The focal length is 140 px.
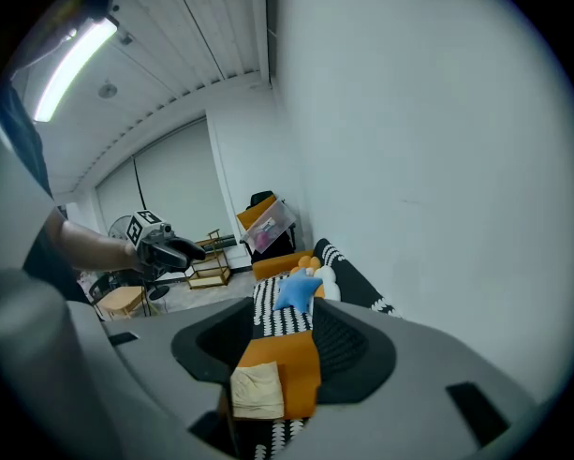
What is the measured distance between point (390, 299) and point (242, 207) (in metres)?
1.929

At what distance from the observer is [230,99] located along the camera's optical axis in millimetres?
1595

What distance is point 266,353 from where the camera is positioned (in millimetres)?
459

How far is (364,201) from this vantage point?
512 mm

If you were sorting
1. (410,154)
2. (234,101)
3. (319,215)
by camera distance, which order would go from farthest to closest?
(234,101)
(319,215)
(410,154)

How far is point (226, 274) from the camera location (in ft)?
6.675

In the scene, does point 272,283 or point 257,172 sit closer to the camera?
point 272,283

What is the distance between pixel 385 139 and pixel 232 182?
1.939 metres

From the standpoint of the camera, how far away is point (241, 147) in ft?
5.829

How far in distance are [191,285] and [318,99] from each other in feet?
8.684

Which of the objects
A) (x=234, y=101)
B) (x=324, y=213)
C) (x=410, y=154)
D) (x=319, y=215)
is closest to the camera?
(x=410, y=154)

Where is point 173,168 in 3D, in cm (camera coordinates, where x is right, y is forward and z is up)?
(-191.1, 188.5, 103.4)

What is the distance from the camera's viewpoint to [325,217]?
1.082m

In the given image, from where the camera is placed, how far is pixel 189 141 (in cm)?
180.9

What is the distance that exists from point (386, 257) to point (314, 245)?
4.533ft

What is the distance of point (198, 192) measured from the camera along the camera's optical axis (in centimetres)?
198.6

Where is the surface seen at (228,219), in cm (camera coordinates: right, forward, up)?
(-91.2, 208.6, 15.7)

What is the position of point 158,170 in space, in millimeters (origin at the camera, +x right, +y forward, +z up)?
(-2282, 1875, 1055)

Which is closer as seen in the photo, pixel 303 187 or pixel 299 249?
pixel 303 187

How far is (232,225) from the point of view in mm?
2019

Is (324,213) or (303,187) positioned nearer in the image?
(324,213)

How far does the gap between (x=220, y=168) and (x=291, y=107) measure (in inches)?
49.21

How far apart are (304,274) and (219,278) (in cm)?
151.1
